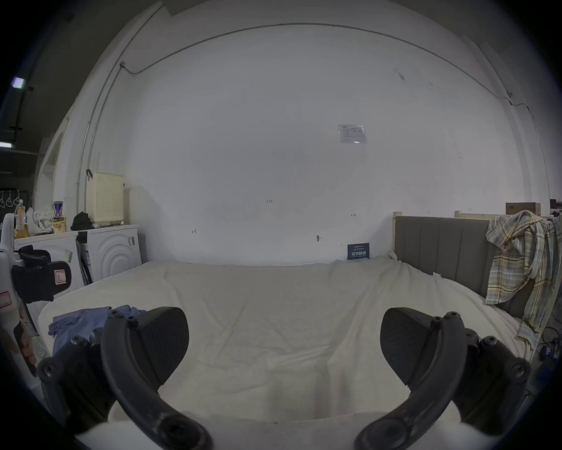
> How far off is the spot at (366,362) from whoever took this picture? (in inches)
Approx. 11.5 inches.
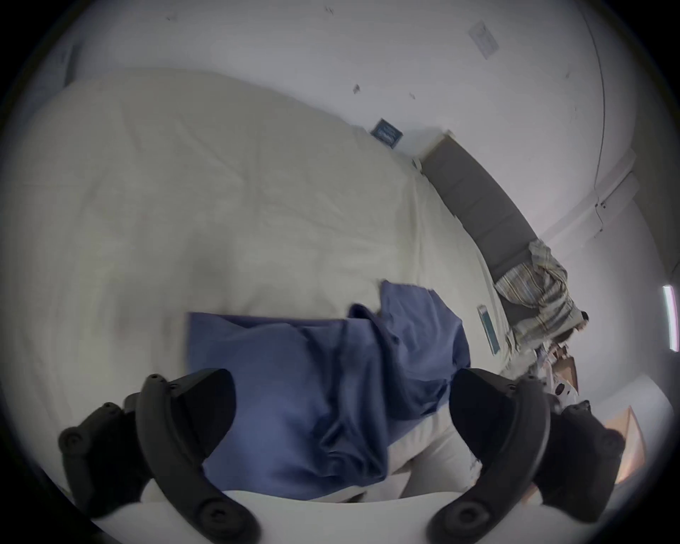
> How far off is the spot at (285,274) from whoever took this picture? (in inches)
Approx. 9.0 inches.
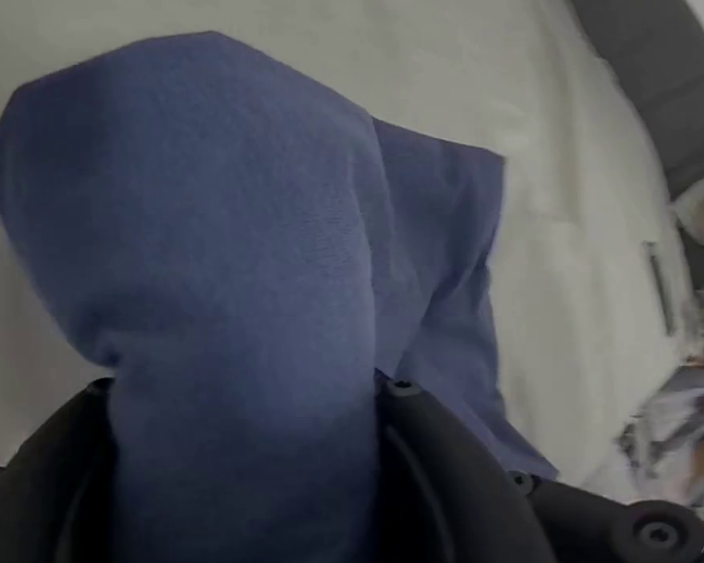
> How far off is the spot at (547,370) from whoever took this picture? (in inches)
Approx. 13.4 inches.
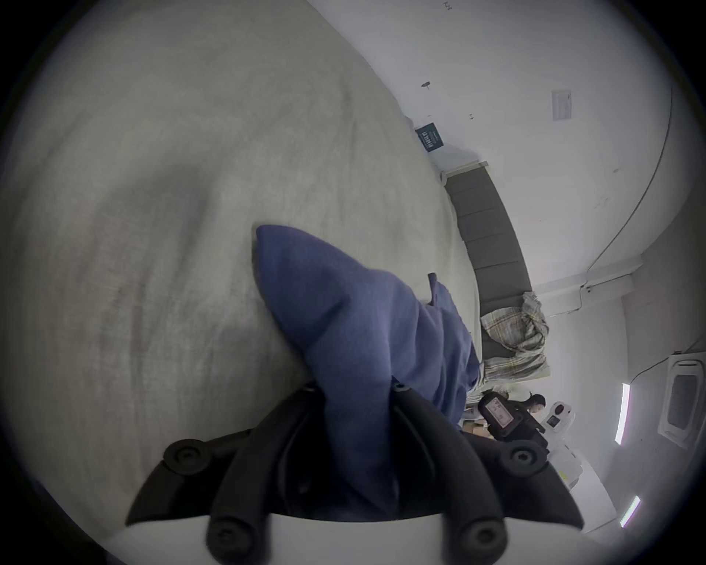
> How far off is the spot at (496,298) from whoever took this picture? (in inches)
Approx. 30.7 inches.
